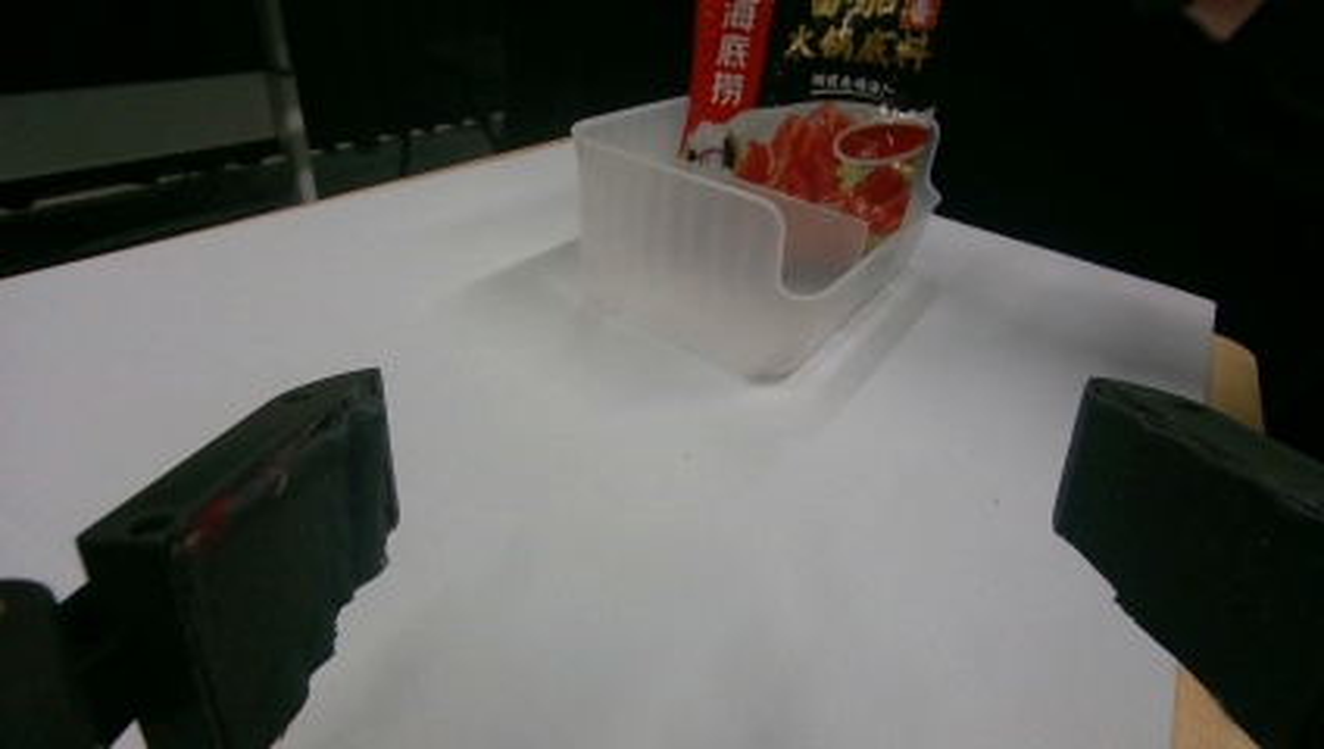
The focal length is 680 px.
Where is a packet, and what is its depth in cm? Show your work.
Location: (810, 92)
Edges: (689, 114), (929, 127)
Span in pixels = √((929 − 689)² + (127 − 114)²) = 240 px
True span ≈ 13.6 cm
Depth = focal length × true span ÷ span in pixels = 680 × 13.6 ÷ 240 = 38.5 cm
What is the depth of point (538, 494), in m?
0.257
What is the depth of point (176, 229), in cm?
174.6
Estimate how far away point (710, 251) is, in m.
0.306
